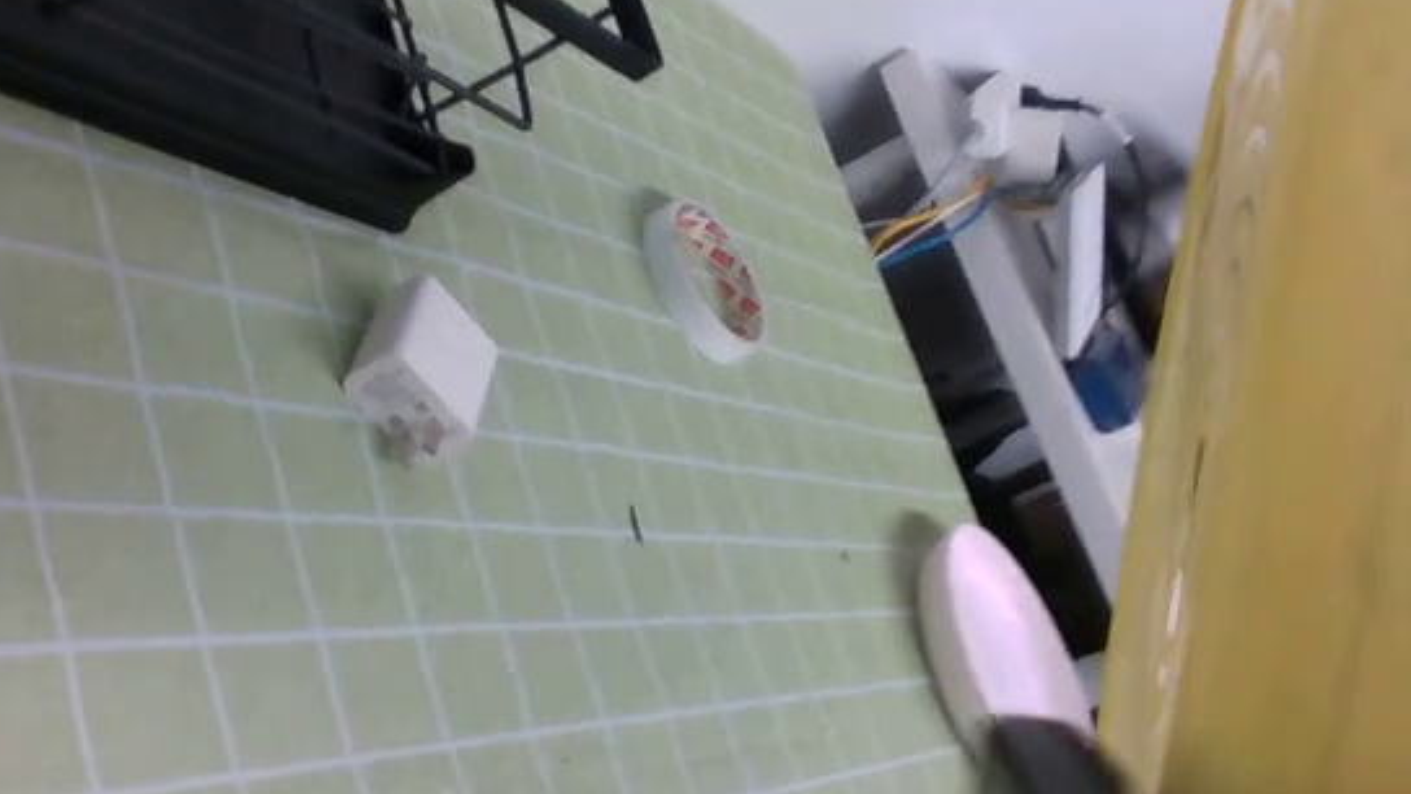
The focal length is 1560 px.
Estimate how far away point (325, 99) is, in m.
0.59
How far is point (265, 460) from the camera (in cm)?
50.6
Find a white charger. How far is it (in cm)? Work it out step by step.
Position in the image: (421, 369)
Edge pixels: (372, 322), (477, 426)
Size in pixels = √((477 - 372)² + (426 - 322)²) = 148 px
Physical size ≈ 5.3 cm
Distance from the camera = focal length · physical size / size in pixels = 1560 · 5.3 / 148 = 55.9 cm
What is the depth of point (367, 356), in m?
0.55
